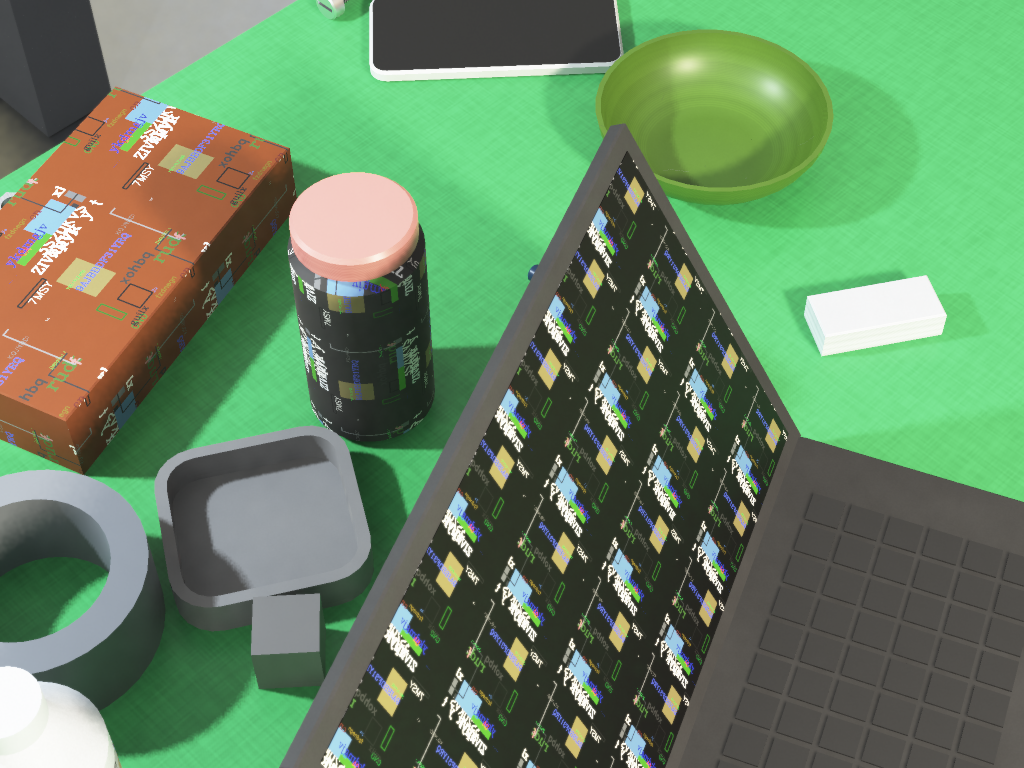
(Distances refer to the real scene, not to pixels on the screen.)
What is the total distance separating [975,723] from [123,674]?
1.246 feet

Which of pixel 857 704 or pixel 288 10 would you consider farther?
pixel 288 10

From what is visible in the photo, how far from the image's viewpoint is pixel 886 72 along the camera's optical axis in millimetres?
1078

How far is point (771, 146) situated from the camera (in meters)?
1.03

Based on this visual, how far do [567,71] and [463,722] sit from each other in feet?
1.71

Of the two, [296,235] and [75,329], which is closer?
[296,235]

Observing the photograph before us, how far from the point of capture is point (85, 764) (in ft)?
2.25

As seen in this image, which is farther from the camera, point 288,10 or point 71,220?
point 288,10

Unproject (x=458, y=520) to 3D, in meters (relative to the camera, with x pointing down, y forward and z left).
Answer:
(0.051, 0.667, 0.020)

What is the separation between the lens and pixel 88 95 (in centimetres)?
234.4

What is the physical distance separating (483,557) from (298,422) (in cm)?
26.2

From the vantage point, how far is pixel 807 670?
0.81 meters

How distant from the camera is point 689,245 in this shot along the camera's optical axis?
81.8 centimetres

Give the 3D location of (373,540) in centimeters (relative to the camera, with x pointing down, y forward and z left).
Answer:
(7.6, 87.0, 6.7)

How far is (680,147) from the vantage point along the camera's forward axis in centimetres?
103.3

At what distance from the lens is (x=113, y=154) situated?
38.34 inches

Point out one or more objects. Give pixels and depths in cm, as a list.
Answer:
- bowl (718,113): 105.1 cm
- jar (362,305): 82.0 cm

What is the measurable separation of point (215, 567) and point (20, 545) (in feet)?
0.30
